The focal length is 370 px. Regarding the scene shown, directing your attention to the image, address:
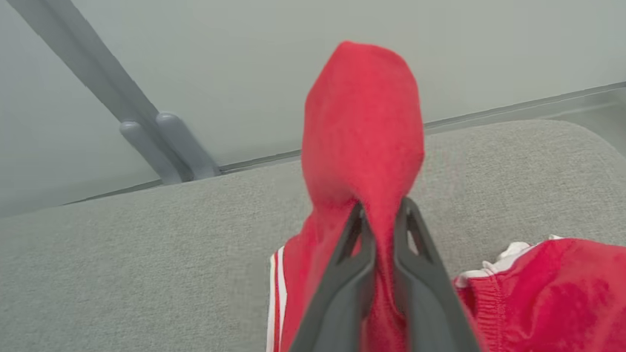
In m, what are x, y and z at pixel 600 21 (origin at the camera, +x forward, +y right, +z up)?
(0.575, 0.505, 0.276)

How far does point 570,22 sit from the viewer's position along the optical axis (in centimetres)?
57.7

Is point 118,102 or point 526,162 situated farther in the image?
point 118,102

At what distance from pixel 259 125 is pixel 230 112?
59 millimetres

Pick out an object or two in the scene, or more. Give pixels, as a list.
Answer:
- garment [360,121]

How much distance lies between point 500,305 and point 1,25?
0.699 m

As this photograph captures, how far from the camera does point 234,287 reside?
0.300 meters

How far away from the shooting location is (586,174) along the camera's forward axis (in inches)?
11.81

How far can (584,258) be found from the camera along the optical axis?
0.205 m

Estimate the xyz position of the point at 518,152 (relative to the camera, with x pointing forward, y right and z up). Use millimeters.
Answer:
(331, 198, 23)

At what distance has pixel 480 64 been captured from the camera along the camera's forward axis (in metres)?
0.637

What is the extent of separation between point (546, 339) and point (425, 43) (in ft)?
1.709

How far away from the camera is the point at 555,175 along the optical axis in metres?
0.304

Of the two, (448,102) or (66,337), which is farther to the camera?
(448,102)

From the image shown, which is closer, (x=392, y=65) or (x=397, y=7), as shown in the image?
(x=392, y=65)

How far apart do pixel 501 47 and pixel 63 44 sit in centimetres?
69.4

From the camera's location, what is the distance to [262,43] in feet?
1.934

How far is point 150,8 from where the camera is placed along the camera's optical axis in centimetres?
54.2
